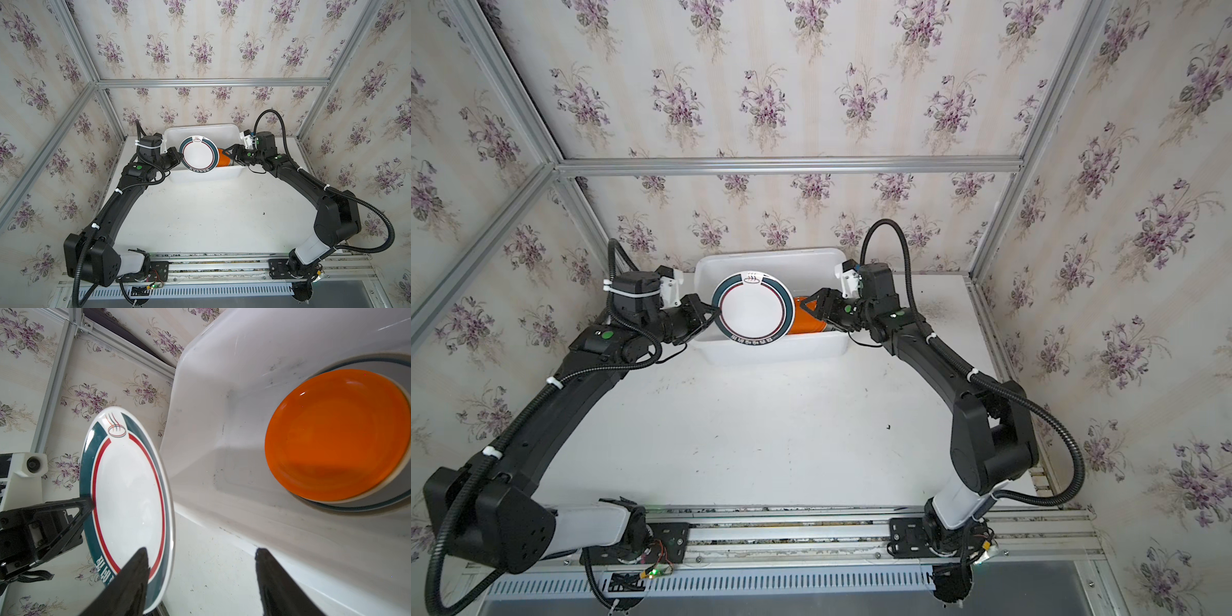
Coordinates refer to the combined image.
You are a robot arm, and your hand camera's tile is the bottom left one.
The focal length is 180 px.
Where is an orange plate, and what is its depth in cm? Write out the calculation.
Position in the image: (339, 435)
Opposite edges: (297, 387), (381, 482)
Size in the image = √((381 - 297)² + (482 - 387)²) = 127 px
Physical size ≈ 14.8 cm
Depth = focal length × physical size / size in the image = 180 × 14.8 / 127 = 21.0 cm
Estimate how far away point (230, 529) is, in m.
0.20
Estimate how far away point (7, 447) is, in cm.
52.2
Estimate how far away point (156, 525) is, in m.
0.15
